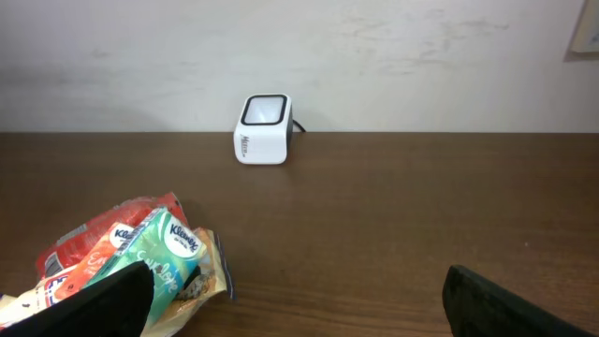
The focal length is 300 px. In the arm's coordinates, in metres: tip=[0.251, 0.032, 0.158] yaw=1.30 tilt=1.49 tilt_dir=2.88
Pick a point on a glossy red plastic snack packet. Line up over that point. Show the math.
Glossy red plastic snack packet: at (69, 249)
Spot straight below the gripper: below the picture
Offset right in the picture ≈ -0.242 m
Offset up in the picture ≈ 0.159 m
Picture right, in the arm's axes = (cos(yaw), sin(yaw)) = (cos(1.30), sin(1.30)) = (0.267, 0.964)
Picture up, in the arm's axes = (-sin(yaw), cos(yaw)) = (-0.964, 0.267)
Move = offset right × picture right + offset up × picture up = -0.242 × (0.267, 0.964) + 0.159 × (-0.964, 0.267) = (-0.218, -0.191) m
Target = tip + move = (0.251, 0.032) + (-0.218, -0.191) = (0.033, -0.159) m
Distance to move = √((-0.218)² + (-0.191)²) = 0.290 m
Lined up before moving (within 0.02 m)? 0.290 ≥ 0.02, so no
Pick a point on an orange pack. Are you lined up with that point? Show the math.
Orange pack: at (113, 238)
Spot straight below the gripper: below the picture
Offset right in the picture ≈ -0.167 m
Offset up in the picture ≈ 0.132 m
Picture right, in the arm's axes = (cos(yaw), sin(yaw)) = (cos(1.30), sin(1.30)) = (0.267, 0.964)
Picture up, in the arm's axes = (-sin(yaw), cos(yaw)) = (-0.964, 0.267)
Move = offset right × picture right + offset up × picture up = -0.167 × (0.267, 0.964) + 0.132 × (-0.964, 0.267) = (-0.172, -0.126) m
Target = tip + move = (0.251, 0.032) + (-0.172, -0.126) = (0.079, -0.094) m
Distance to move = √((-0.172)² + (-0.126)²) = 0.213 m
Lined up (within 0.02 m)? 0.213 ≥ 0.02, so no
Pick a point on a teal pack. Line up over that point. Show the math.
Teal pack: at (163, 244)
Spot straight below the gripper: below the picture
Offset right in the picture ≈ -0.110 m
Offset up in the picture ≈ 0.109 m
Picture right, in the arm's axes = (cos(yaw), sin(yaw)) = (cos(1.30), sin(1.30)) = (0.267, 0.964)
Picture up, in the arm's axes = (-sin(yaw), cos(yaw)) = (-0.964, 0.267)
Move = offset right × picture right + offset up × picture up = -0.110 × (0.267, 0.964) + 0.109 × (-0.964, 0.267) = (-0.134, -0.077) m
Target = tip + move = (0.251, 0.032) + (-0.134, -0.077) = (0.117, -0.045) m
Distance to move = √((-0.134)² + (-0.077)²) = 0.155 m
Lined up before moving (within 0.02 m)? 0.155 ≥ 0.02, so no
